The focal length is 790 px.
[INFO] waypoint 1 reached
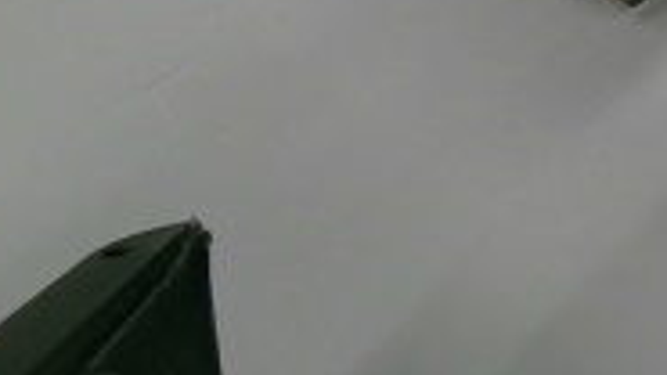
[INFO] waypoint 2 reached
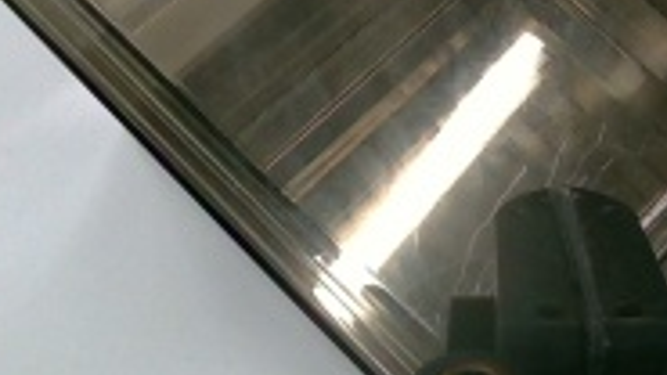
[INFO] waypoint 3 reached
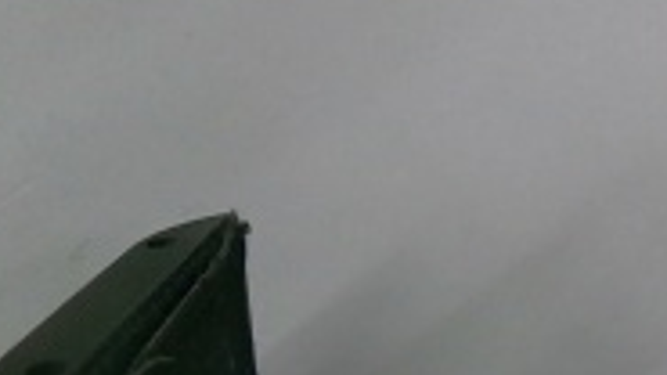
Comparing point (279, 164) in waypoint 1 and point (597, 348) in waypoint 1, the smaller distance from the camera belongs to point (597, 348) in waypoint 1.
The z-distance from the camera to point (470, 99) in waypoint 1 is 6.3 inches.
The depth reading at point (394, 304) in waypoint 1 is 5.5 inches.
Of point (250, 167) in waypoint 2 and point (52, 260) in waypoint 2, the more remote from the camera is point (52, 260) in waypoint 2.
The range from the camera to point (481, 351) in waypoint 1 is 5.3 inches.
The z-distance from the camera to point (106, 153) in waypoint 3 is 5.6 inches.
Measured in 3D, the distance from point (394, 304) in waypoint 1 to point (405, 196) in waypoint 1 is 0.9 inches.
